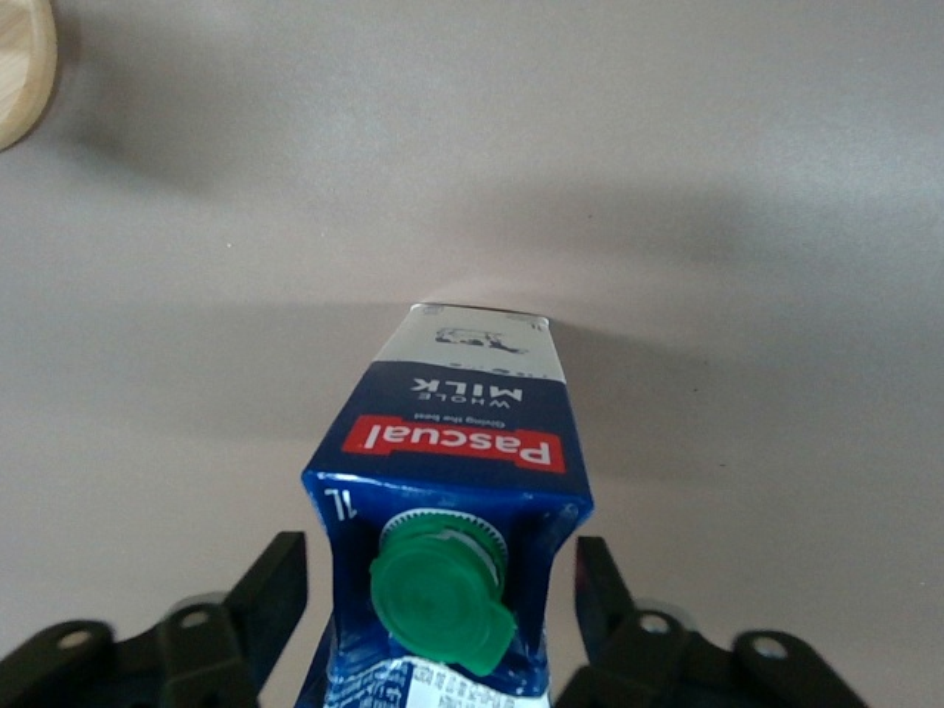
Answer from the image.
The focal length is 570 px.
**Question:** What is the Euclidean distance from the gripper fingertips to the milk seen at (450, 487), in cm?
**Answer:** 4.4

